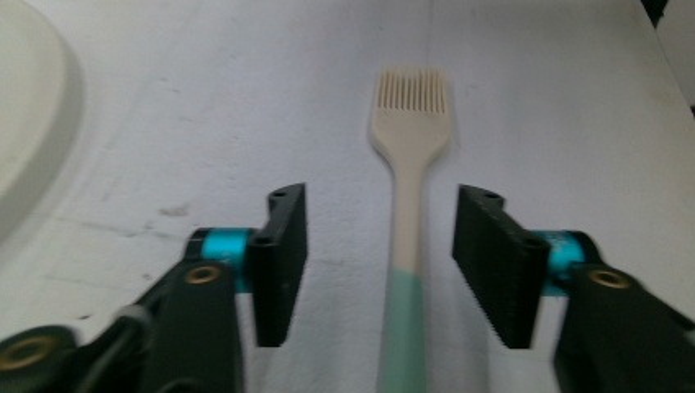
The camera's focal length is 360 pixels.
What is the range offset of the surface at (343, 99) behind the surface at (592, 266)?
9 centimetres

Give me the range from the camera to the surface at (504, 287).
8 centimetres

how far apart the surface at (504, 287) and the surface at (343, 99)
11 centimetres

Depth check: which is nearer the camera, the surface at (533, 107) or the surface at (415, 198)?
the surface at (415, 198)

